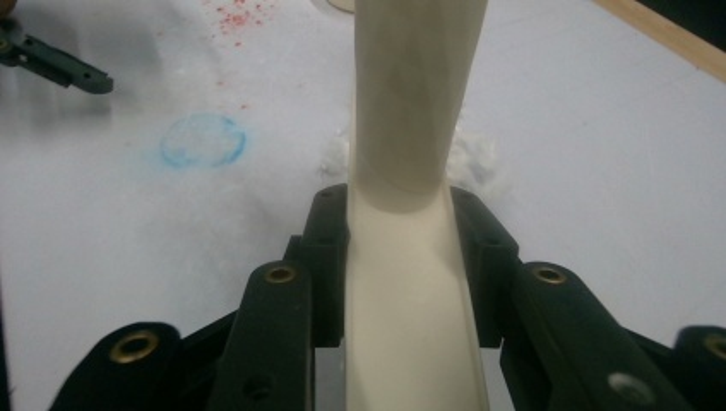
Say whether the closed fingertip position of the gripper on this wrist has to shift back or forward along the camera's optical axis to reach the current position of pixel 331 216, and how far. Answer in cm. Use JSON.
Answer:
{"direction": "back", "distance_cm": 2.1}

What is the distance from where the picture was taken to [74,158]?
20.6cm

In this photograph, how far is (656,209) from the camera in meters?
0.22

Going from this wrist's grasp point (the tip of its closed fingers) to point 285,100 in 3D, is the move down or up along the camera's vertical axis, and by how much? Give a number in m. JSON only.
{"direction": "up", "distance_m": 0.076}

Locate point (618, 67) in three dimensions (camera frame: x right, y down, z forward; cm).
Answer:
(21.2, -11.4, 30.5)

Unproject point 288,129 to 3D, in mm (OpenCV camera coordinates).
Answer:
(-46, -47, 232)

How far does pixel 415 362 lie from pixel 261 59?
25.3 centimetres

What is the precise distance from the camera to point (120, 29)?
273 mm

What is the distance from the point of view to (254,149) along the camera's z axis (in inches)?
8.68

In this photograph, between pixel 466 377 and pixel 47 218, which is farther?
pixel 47 218

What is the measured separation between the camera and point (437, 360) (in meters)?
0.07

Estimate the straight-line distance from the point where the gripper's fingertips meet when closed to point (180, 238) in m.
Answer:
0.12

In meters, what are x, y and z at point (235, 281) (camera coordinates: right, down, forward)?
(-0.060, 0.036, 0.175)

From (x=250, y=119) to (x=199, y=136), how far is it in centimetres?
3.2

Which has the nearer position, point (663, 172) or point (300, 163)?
point (300, 163)

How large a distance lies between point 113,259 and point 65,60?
0.12 metres

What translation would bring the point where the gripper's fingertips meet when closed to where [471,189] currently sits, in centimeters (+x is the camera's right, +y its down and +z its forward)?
(5.5, -1.6, 10.5)

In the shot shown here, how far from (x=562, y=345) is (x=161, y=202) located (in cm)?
19.6

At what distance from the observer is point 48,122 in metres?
0.22

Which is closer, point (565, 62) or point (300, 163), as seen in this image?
point (300, 163)

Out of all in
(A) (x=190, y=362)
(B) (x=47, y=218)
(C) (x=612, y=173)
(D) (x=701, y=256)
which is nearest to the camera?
(A) (x=190, y=362)

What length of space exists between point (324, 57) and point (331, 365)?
21.5cm

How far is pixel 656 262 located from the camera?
0.20 m

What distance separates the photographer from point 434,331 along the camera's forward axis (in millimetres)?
75

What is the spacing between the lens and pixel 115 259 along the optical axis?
0.18m

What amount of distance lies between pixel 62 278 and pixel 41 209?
0.04 meters

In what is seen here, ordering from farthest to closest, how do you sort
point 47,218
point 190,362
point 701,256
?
1. point 701,256
2. point 47,218
3. point 190,362
